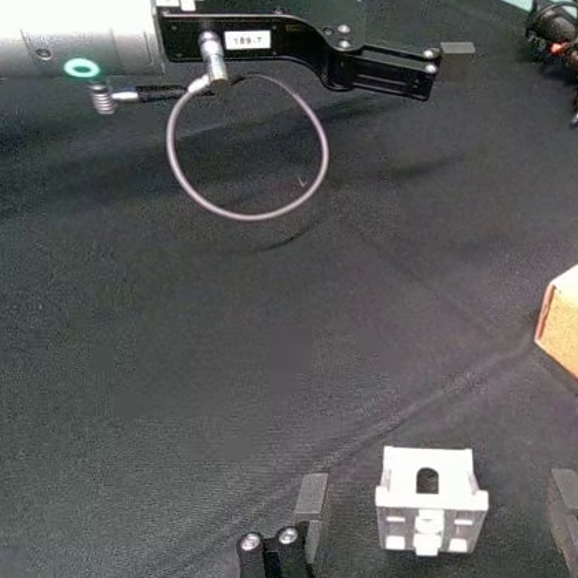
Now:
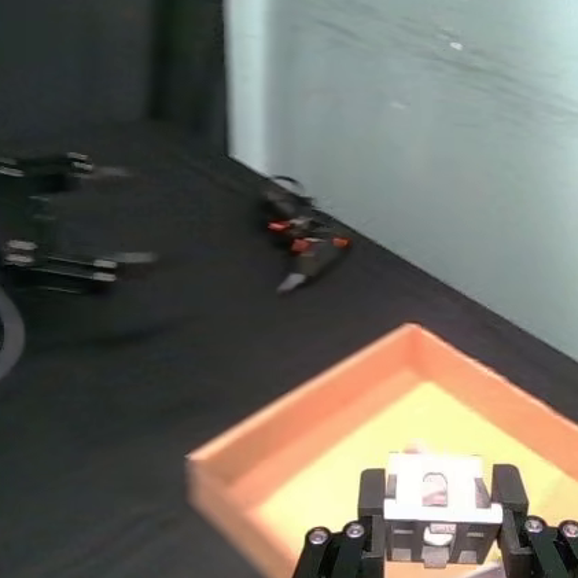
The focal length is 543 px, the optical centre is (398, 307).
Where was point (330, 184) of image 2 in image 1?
hidden
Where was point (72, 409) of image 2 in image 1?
[378, 239]
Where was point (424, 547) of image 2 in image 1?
moved
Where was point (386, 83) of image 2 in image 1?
out of view
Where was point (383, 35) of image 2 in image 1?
out of view
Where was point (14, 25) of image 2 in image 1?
out of view
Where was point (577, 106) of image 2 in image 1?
out of view
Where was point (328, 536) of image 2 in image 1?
on the gripper
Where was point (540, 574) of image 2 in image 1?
on the gripper
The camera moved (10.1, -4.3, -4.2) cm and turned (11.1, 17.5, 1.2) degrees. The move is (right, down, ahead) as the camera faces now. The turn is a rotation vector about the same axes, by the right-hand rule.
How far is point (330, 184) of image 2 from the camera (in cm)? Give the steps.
Match in image 1: hidden, so can't triangulate
Depth by eye ~ 103.4 cm
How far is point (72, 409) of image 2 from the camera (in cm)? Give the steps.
Match in image 1: (378, 239)
Lens distortion: small
Without the rotation = (378, 239) rotated by (-11.1, -17.5, -1.2) degrees = (204, 347)
Disparity in x = 204 - 72 = 132 px
Pixels from centre = 204 - 398 = -194 px
Depth = (focal length * move right - pixels from centre * move ahead) / disparity = (543 * 10.1 - (-194) * (-4.2)) / 132 = (5484.3 - 814.8) / 132 = 4669.5 / 132 = 35.4 cm
